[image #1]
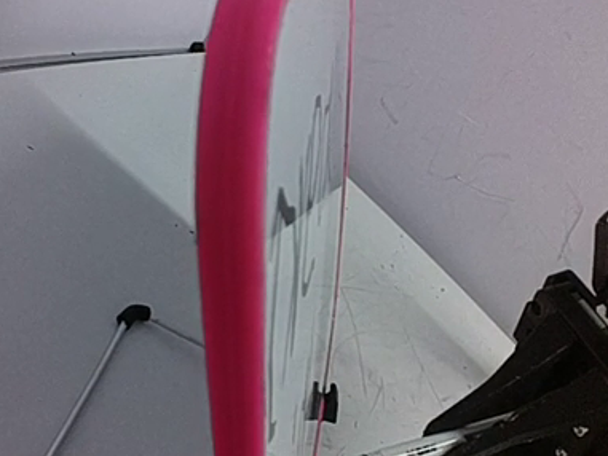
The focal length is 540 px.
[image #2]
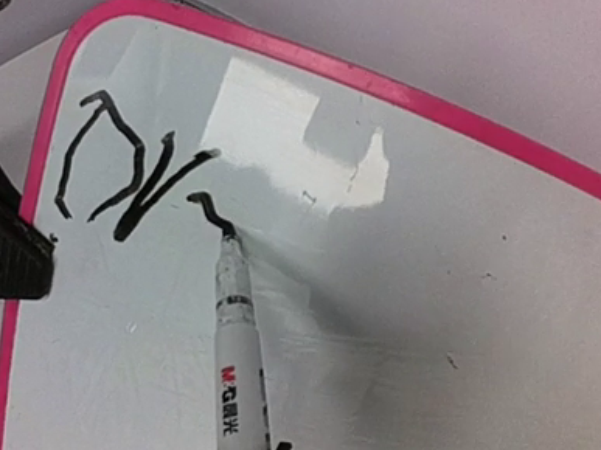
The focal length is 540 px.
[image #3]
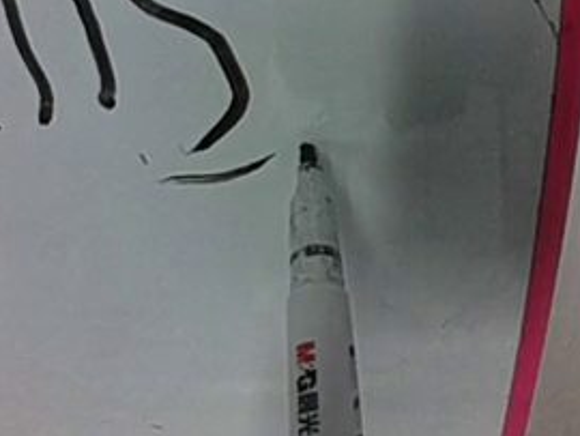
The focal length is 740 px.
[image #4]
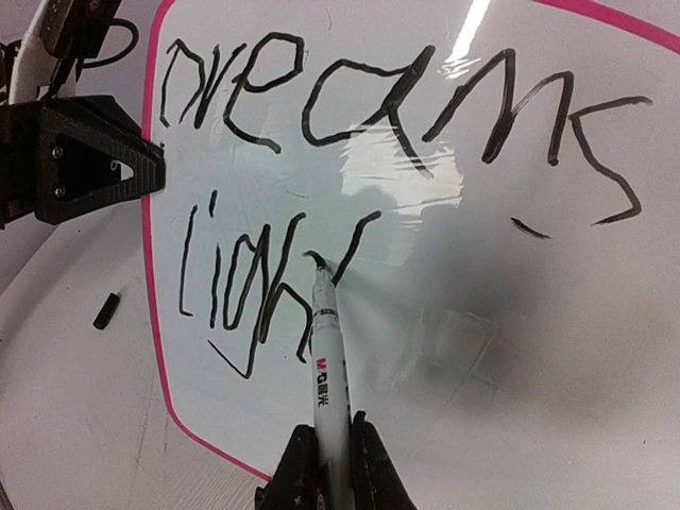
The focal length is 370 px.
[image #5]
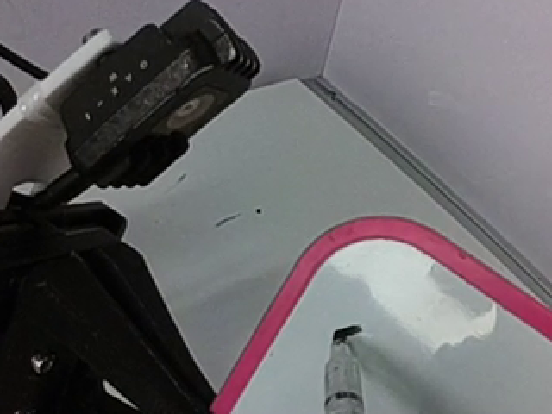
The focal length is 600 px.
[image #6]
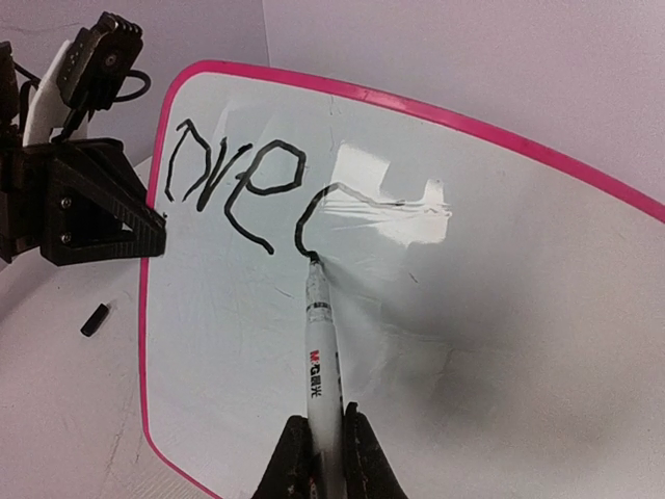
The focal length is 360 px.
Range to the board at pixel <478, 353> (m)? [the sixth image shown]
0.121 m.
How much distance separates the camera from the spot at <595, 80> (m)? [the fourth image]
0.081 m.
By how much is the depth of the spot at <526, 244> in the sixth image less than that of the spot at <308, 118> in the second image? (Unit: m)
0.028 m.
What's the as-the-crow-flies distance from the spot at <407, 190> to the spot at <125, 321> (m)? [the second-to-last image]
0.430 m.
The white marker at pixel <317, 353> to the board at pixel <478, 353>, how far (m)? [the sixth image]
0.063 m.
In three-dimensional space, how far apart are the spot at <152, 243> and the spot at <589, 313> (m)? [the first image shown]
0.323 m.
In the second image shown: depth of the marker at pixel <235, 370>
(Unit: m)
0.101 m.
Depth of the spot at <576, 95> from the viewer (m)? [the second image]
0.412 m.
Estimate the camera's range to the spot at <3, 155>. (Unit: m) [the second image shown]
0.418 m.
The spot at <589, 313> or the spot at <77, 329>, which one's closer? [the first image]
The spot at <589, 313>.
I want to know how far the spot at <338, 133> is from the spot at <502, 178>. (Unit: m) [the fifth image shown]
0.172 m.
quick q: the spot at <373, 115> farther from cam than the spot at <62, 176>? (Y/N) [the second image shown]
N.
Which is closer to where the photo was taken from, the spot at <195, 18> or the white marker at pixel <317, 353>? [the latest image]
The white marker at pixel <317, 353>.
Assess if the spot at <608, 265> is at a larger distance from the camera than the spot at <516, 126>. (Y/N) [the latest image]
N.
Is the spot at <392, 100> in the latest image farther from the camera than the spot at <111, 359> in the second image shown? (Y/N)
N.
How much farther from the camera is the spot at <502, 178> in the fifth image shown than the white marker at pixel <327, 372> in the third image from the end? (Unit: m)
0.441 m.
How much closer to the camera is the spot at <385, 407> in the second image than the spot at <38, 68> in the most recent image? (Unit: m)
0.186 m.
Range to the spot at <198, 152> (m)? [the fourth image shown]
0.145 m.
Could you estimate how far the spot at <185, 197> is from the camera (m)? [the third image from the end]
0.156 m.
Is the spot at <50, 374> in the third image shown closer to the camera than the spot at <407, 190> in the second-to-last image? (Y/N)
Y.
